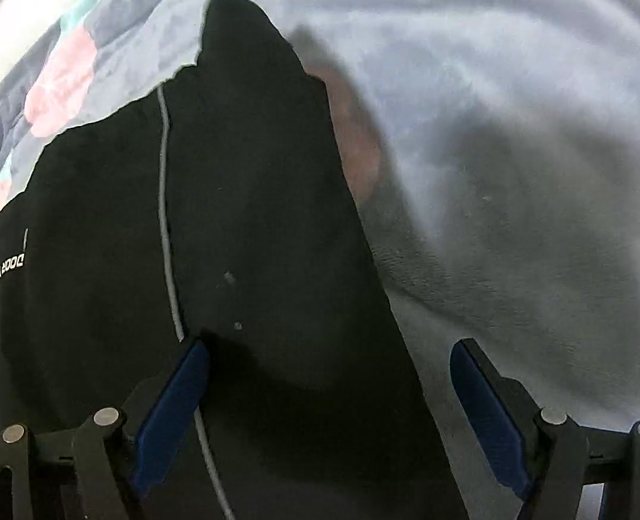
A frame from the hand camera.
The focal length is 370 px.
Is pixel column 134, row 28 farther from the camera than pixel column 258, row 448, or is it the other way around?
pixel column 134, row 28
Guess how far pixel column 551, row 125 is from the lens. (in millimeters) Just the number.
119
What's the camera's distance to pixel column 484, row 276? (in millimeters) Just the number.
128
